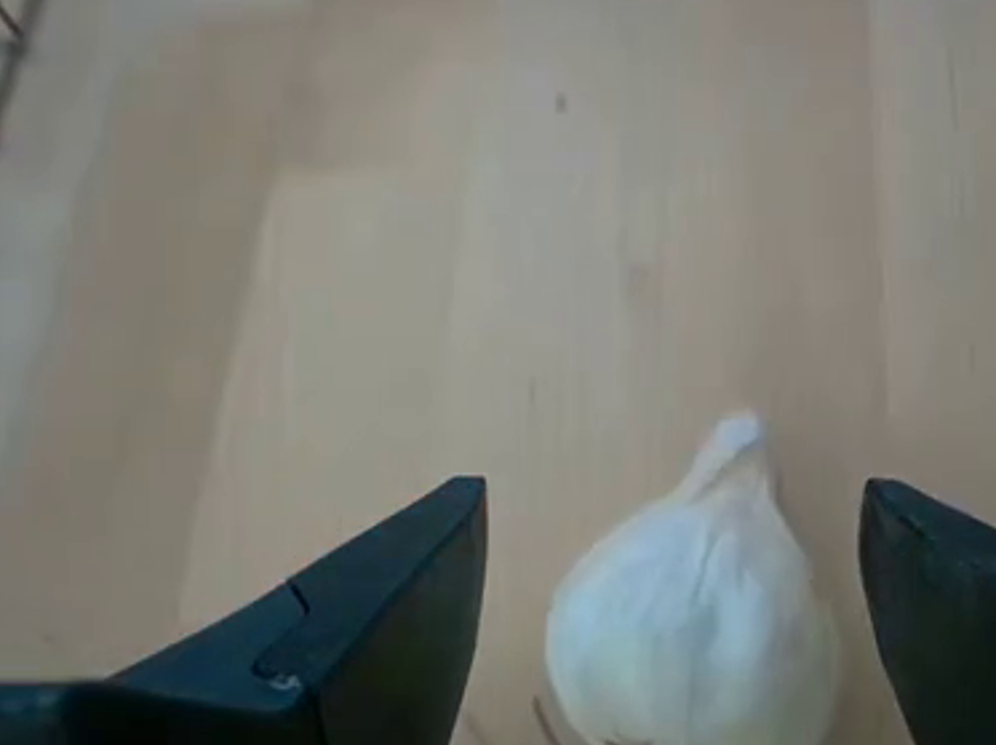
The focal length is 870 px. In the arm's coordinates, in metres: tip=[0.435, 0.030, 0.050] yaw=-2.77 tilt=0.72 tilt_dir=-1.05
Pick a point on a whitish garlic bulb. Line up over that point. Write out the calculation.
Whitish garlic bulb: pixel (695, 639)
Going straight down, the gripper lands at: (692, 554)
Gap right in the picture ≈ 0.000 m
Gap up in the picture ≈ -0.014 m
Picture right, in the arm's axes = (cos(yaw), sin(yaw)) = (cos(-2.77), sin(-2.77)) = (-0.932, -0.363)
Picture up, in the arm's axes = (-sin(yaw), cos(yaw)) = (0.363, -0.932)
Move = gap right × picture right + gap up × picture up = 0.000 × (-0.932, -0.363) + (-0.014) × (0.363, -0.932) = (-0.005, 0.013) m
Goal = tip + move = (0.435, 0.030) + (-0.005, 0.013) = (0.430, 0.043) m
Length of the move = √((-0.005)² + 0.013²) = 0.014 m
Lined up already (within 0.02 m)? 0.014 < 0.02, so yes
